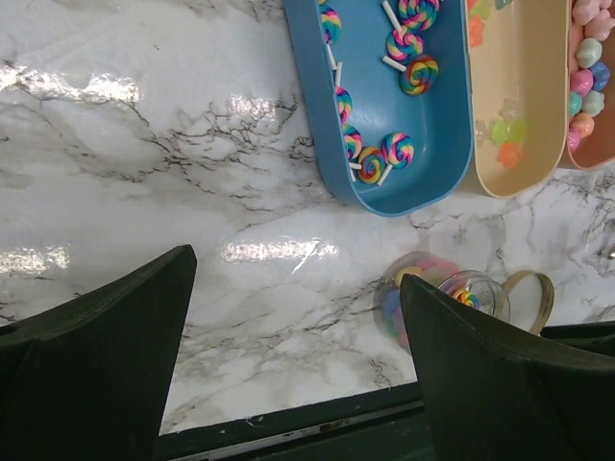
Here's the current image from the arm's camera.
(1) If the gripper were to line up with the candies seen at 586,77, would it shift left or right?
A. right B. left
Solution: A. right
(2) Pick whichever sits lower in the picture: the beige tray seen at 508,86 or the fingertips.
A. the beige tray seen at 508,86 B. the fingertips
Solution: B. the fingertips
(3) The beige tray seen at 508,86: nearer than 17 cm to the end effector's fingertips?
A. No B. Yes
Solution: A. No
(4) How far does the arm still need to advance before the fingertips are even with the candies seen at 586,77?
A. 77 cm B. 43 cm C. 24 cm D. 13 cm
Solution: C. 24 cm
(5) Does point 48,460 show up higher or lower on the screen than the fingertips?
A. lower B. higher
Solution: A. lower
